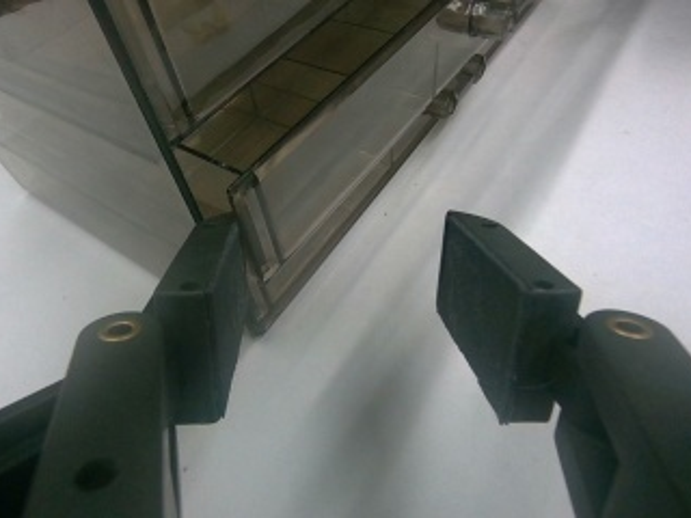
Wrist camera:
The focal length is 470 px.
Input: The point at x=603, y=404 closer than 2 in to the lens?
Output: Nope.
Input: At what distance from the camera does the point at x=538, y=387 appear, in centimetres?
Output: About 7.6 cm.
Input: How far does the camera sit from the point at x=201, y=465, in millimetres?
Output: About 121 mm.
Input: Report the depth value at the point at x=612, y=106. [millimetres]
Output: About 197 mm.
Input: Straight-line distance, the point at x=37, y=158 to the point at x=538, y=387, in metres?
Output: About 0.152 m.
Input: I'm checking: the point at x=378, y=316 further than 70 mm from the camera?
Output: Yep.
